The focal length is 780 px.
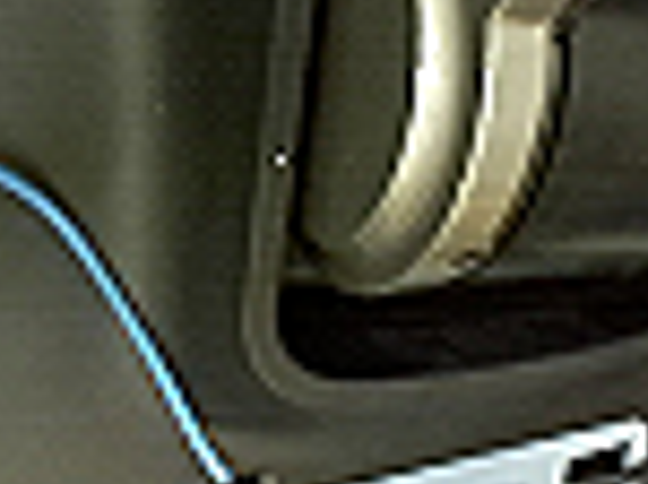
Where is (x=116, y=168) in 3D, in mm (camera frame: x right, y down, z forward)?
(-58, -21, 221)

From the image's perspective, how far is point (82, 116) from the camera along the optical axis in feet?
0.70

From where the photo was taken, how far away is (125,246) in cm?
22.7

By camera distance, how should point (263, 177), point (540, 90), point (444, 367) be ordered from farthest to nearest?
point (444, 367) > point (263, 177) > point (540, 90)

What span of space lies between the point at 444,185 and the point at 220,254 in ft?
0.26

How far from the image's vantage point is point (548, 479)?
33.4 cm

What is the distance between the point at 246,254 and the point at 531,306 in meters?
0.15

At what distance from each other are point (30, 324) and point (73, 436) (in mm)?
39

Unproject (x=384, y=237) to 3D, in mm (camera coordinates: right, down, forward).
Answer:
(15, -1, 187)

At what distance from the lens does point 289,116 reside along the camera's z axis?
0.667 ft

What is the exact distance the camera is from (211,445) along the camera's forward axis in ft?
0.82

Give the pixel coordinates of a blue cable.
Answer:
[82, 246]

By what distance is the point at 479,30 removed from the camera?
6.15 inches

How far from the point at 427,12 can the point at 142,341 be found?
0.417ft

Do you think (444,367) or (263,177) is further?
(444,367)

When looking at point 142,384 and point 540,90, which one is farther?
point 142,384

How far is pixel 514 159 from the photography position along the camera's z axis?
6.55 inches

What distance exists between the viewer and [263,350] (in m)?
0.23
